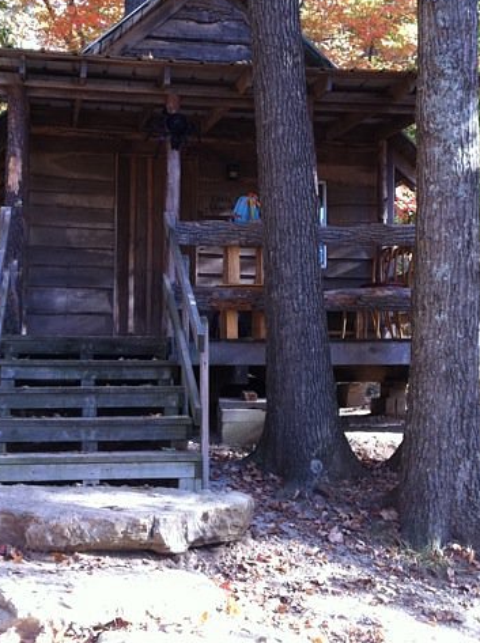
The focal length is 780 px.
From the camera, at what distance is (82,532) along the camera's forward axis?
5512 millimetres

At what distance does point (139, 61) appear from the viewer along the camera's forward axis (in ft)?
29.5

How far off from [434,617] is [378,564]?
715mm

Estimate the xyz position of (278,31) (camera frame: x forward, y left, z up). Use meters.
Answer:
(7.65, -0.38, 2.87)

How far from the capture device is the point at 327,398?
7.66m

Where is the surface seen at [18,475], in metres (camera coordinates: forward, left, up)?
(6.54, 1.86, -1.29)

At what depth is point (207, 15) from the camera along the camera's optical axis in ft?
38.4

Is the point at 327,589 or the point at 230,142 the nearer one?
the point at 327,589

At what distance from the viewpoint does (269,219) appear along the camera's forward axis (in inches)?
302

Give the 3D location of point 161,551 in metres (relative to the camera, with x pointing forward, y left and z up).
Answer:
(5.73, 0.58, -1.67)

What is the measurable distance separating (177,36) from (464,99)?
20.6 feet

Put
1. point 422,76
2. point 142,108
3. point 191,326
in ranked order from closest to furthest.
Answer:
point 422,76 < point 191,326 < point 142,108

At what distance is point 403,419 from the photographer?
9633 mm

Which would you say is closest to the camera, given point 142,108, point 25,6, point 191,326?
point 191,326

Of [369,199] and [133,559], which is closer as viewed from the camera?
[133,559]

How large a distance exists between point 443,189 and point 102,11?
1618 centimetres

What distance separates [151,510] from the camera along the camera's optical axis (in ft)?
19.1

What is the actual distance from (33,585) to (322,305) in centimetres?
398

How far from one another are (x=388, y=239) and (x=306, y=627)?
498 cm

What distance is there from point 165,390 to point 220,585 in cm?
253

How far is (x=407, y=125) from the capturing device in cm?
1140

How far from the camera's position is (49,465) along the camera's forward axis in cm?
661
